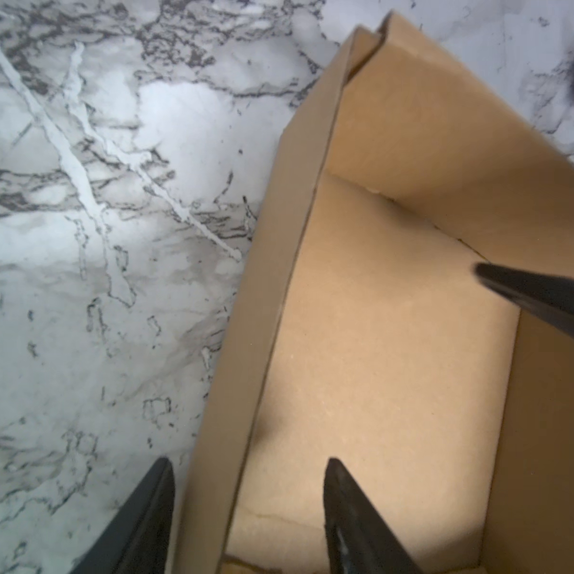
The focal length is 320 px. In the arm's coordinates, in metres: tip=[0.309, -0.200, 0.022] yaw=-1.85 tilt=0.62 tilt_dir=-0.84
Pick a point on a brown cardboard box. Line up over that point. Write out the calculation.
Brown cardboard box: pixel (387, 363)
Where the gripper would land: (225, 456)
Error right in the image ≈ 0.068 m
Error up in the image ≈ 0.026 m
Image right, in the arm's axes = (cos(yaw), sin(yaw)) = (cos(-1.85), sin(-1.85)) = (-0.276, -0.961)
Image up, in the arm's axes = (-sin(yaw), cos(yaw)) = (0.961, -0.276)
Move = error right * image right + error up * image up = 0.068 * (-0.276, -0.961) + 0.026 * (0.961, -0.276) = (0.006, -0.073) m
Goal = tip + move = (0.309, -0.200) + (0.006, -0.073) = (0.315, -0.273) m
Distance to move = sqrt(0.006^2 + (-0.073)^2) = 0.073 m
Already lined up (within 0.02 m)? 0.073 >= 0.02, so no
